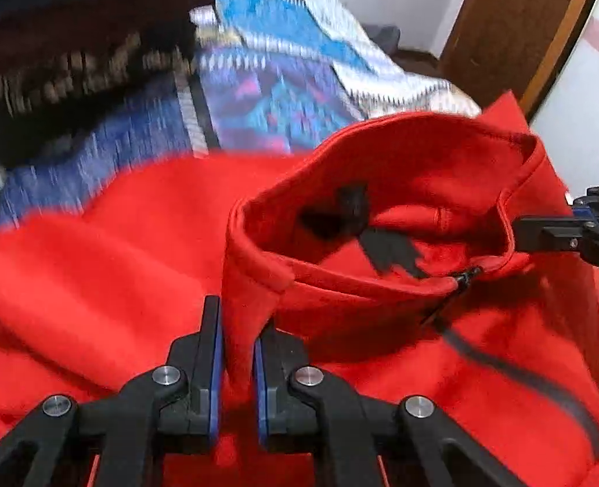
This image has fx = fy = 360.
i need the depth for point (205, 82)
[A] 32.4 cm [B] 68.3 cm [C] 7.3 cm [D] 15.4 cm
[A] 32.4 cm
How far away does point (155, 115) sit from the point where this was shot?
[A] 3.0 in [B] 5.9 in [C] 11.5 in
[C] 11.5 in
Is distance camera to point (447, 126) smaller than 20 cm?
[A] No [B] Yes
[B] Yes
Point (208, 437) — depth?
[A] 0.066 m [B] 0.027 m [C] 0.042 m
[A] 0.066 m
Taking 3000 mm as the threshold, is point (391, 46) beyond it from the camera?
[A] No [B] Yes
[A] No
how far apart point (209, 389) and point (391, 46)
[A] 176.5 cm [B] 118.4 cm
[A] 176.5 cm
